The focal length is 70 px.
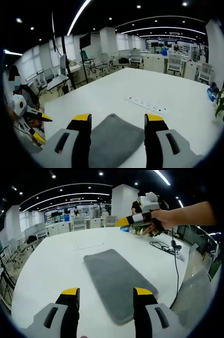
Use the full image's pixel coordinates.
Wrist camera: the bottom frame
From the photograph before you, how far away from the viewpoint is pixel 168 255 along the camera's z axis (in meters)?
0.50

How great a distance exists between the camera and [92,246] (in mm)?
544

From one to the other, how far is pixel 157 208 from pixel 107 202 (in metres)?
6.49

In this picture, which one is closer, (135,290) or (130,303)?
(135,290)

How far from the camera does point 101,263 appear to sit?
1.254ft

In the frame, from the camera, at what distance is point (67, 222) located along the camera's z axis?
214.4 centimetres

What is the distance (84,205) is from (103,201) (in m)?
1.67

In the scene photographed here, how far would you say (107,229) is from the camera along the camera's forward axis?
1.03 m

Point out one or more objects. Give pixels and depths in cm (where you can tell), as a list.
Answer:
- white controller (177,251)
- grey towel (115,279): 29.9 cm
- mesh chair (196,299)
- white table (49,264): 32.8 cm
- green plant (155,232): 24.9 cm

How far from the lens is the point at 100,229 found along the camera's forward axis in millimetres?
1024

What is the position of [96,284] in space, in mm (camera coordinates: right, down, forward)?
(-52, 113, 269)

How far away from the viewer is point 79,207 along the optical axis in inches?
194.53

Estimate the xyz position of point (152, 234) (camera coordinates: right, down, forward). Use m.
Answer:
(0.452, -0.216, 0.670)

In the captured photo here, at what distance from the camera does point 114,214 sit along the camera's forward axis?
366.6 centimetres

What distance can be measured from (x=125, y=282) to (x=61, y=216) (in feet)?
21.00

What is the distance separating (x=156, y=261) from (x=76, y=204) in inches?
271.73

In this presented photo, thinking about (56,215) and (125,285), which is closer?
(125,285)

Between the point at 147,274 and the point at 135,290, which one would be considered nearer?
the point at 135,290
